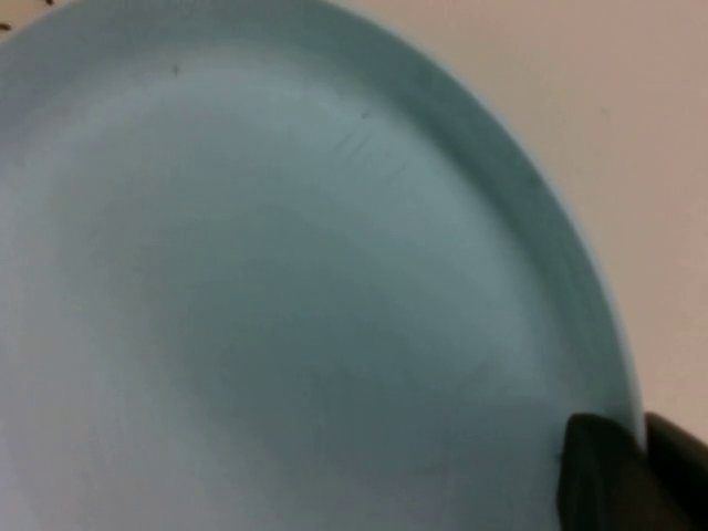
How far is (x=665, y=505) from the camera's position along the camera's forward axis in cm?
8.6

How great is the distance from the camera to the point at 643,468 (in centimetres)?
9.4
